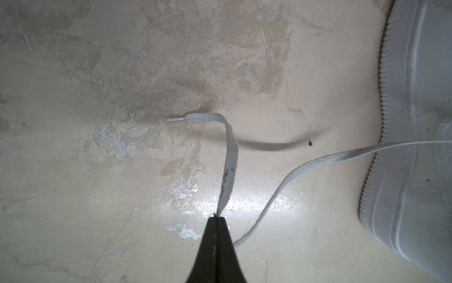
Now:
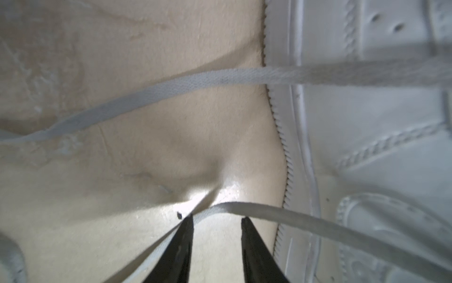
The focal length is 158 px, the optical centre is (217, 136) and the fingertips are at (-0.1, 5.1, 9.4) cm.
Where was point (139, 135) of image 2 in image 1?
[303, 87]
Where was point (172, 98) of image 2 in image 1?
[325, 69]
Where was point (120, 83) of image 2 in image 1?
[302, 57]
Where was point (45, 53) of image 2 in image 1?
[276, 38]
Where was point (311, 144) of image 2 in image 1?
[417, 101]
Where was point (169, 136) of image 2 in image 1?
[318, 90]
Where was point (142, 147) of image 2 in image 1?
[303, 94]
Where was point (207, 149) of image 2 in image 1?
[335, 103]
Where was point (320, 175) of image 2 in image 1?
[421, 116]
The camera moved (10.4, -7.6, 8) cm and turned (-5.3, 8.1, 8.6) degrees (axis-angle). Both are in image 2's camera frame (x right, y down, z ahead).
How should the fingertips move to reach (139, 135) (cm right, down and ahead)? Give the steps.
Match in image 1: (303, 87)
Lens distortion: small
Corrected for the turn = (303, 87) rotated by (5.3, -8.1, -8.6) degrees = (270, 64)
Disparity in x = 270 − 139 = 131 px
Pixels from centre = 270 − 217 = 53 px
Depth = (focal length × move right − pixels from centre × move ahead) / disparity = (158 × 10.4 − 53 × 8) / 131 = (1643.2 − 424) / 131 = 1219.2 / 131 = 9.3 cm
Right of the camera = (x − centre x) × depth / focal length = (139 − 217) × 9.3 / 158 = -4.6 cm
Down from the camera = (y − centre y) × depth / focal length = (135 − 136) × 9.3 / 158 = -0.1 cm
Offset = (right, down, depth) − fingertips = (-4.6, -0.1, 9.3) − (-0.1, 5.1, 9.4) = (-4.5, -5.2, -0.1) cm
Would closing now pinch that exact spot? no
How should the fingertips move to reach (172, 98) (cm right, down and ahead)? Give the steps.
Match in image 1: (325, 69)
Lens distortion: small
Corrected for the turn = (325, 69) rotated by (5.3, -8.1, -8.6) degrees = (288, 44)
Disparity in x = 288 − 172 = 116 px
Pixels from centre = 288 − 217 = 71 px
Depth = (focal length × move right − pixels from centre × move ahead) / disparity = (158 × 10.4 − 71 × 8) / 116 = (1643.2 − 568) / 116 = 1075.2 / 116 = 9.3 cm
Right of the camera = (x − centre x) × depth / focal length = (172 − 217) × 9.3 / 158 = -2.6 cm
Down from the camera = (y − centre y) × depth / focal length = (98 − 136) × 9.3 / 158 = -2.2 cm
Offset = (right, down, depth) − fingertips = (-2.6, -2.2, 9.3) − (-0.1, 5.1, 9.4) = (-2.5, -7.3, -0.1) cm
Would closing now pinch that exact spot? no
